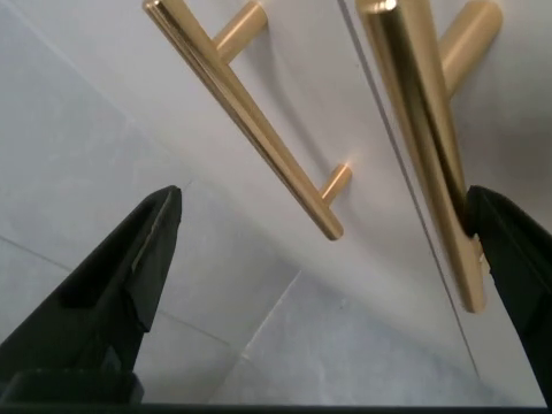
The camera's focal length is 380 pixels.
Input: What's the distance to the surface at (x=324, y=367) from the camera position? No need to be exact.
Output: Roughly 29 inches from the viewpoint.
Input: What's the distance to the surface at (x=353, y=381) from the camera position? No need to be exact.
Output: Roughly 27 inches from the viewpoint.
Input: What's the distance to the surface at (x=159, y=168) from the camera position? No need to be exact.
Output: Roughly 22 inches from the viewpoint.
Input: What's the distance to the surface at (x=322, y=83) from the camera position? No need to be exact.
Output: Roughly 6 inches from the viewpoint.
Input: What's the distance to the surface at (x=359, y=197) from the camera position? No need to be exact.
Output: Roughly 9 inches from the viewpoint.
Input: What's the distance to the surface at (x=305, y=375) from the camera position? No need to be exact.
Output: Roughly 29 inches from the viewpoint.
